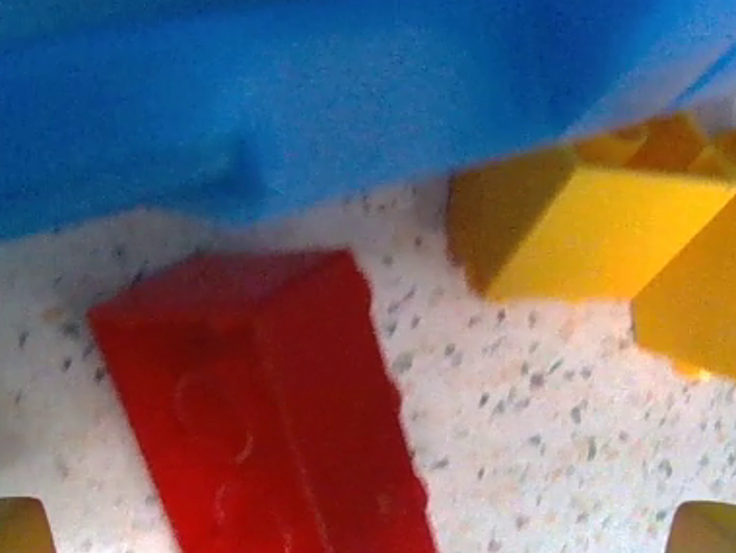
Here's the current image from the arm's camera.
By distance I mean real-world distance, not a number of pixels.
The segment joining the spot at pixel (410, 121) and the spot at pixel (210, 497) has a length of 61 millimeters.
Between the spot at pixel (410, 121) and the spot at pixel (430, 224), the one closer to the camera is the spot at pixel (410, 121).
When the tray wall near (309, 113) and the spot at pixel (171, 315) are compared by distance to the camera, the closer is the tray wall near (309, 113).
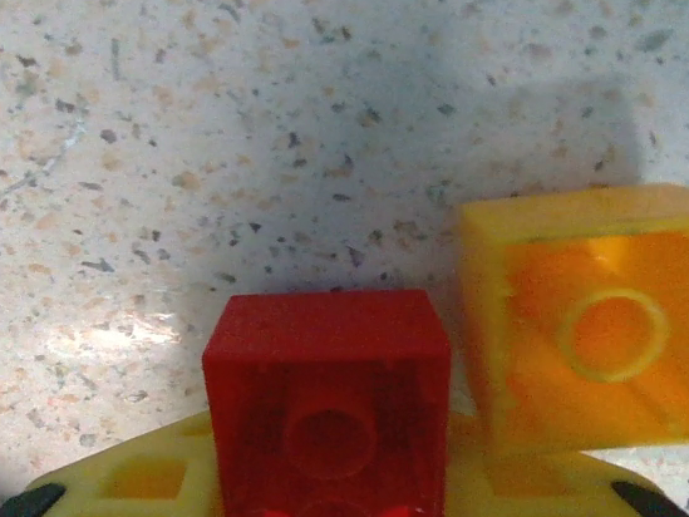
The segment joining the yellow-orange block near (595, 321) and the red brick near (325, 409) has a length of 41 millimeters.
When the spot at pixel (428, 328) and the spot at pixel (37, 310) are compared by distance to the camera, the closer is the spot at pixel (428, 328).
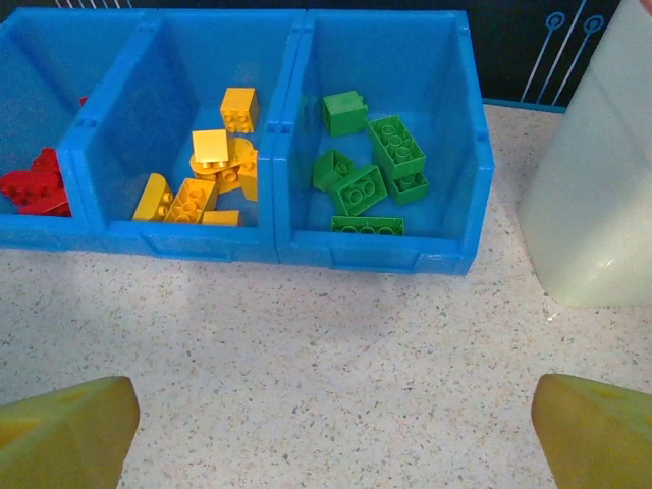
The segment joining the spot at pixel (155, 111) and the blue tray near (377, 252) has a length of 261 millimeters.
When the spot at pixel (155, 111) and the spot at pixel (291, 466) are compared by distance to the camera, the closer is the spot at pixel (291, 466).
